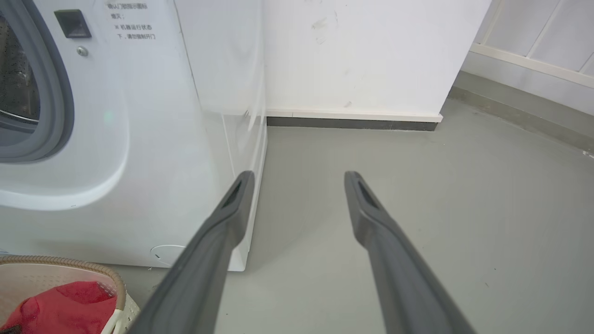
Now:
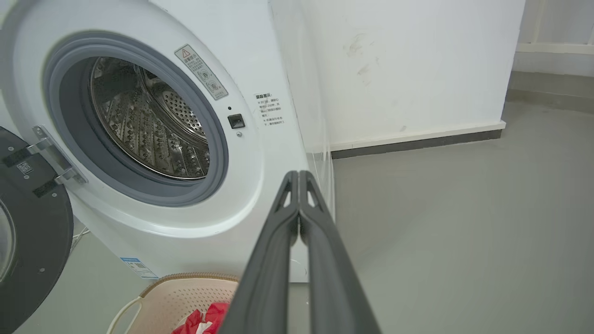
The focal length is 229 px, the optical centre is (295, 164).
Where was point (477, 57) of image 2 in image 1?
[436, 40]
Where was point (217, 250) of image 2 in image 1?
[78, 229]
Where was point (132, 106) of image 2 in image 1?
out of view
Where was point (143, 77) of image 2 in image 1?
out of view
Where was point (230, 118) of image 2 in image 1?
[60, 15]
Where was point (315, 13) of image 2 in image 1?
out of view
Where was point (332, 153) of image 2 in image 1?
[268, 118]
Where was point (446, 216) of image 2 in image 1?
hidden
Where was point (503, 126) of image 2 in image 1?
[439, 120]
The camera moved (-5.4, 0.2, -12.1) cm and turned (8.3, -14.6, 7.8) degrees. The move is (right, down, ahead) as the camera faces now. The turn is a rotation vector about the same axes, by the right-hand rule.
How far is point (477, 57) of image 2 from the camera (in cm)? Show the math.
Same point in image 1: (436, 40)
Lens distortion: too large to triangulate
Depth by eye ≈ 74.7 cm
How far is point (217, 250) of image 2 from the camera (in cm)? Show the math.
Same point in image 1: (78, 229)
Lens distortion: too large to triangulate
Depth by eye ≈ 54.5 cm
